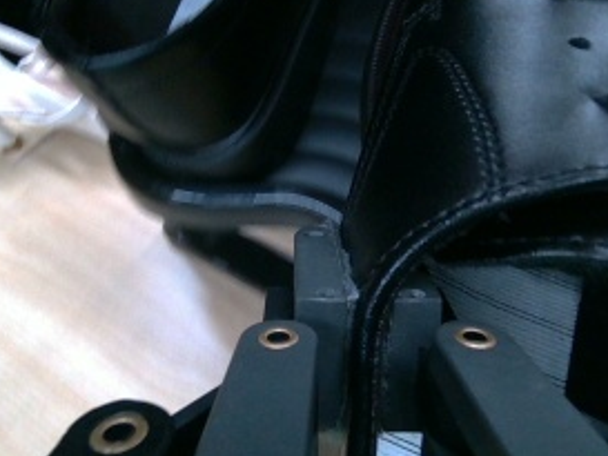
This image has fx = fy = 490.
Question: Depth check: is pixel [401, 279] in front of pixel [255, 105] from the camera's point of view? (yes/no)
Answer: Yes

Question: What's the z-distance of the black shoe at [551, 112] from the camera?
Answer: 80 millimetres

Question: In three-dimensional space, how far apart are pixel [70, 321] and the black shoe at [551, 112]?
Answer: 320 millimetres

Question: Estimate the distance from the camera to pixel [560, 234].
Answer: 77 millimetres

Question: Figure out whether pixel [194, 107] or pixel [70, 321] is nearer the camera.
Answer: Pixel [194, 107]

Question: Is pixel [174, 377] out past 100 millimetres from the camera? (yes/no)
Answer: Yes

Question: does pixel [332, 56] exceed 400 millimetres in distance from the camera
(yes/no)
Answer: No

